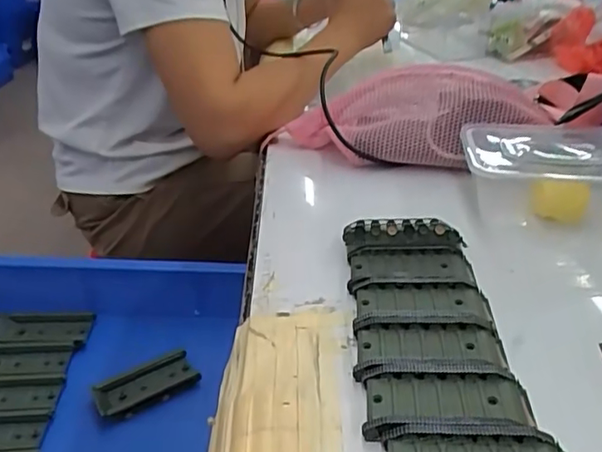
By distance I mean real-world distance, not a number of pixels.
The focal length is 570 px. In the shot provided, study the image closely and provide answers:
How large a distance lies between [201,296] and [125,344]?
95 millimetres

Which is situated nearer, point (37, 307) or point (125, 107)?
point (37, 307)

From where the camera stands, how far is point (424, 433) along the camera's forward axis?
304 millimetres

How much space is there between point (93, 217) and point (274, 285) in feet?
1.76

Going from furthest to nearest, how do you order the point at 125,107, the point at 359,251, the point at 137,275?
the point at 125,107, the point at 137,275, the point at 359,251

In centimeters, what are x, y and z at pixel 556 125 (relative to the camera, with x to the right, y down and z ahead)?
(25.2, -9.9, 55.0)

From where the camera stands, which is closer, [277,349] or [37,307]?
[277,349]

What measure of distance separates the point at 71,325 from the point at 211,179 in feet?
1.02

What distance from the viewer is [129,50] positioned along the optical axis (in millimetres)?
698

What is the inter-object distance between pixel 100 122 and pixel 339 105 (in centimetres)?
40.7

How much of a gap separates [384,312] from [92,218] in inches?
24.93

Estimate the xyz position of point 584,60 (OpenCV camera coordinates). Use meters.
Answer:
(0.429, -0.251, 0.846)

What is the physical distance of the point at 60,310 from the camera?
653 mm

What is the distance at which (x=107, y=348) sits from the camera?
24.36 inches

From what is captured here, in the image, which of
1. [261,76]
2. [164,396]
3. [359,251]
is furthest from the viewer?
[261,76]

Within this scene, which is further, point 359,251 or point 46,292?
point 46,292

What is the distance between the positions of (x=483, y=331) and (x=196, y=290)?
14.23 inches

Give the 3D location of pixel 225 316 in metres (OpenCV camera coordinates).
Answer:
(-0.087, 0.105, 0.659)

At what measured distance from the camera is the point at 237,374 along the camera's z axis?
36.6 centimetres

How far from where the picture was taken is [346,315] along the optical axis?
0.41 meters

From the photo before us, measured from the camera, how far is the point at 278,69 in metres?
0.73

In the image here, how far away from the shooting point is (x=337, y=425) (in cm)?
32.7

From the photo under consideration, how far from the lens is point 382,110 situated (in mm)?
632
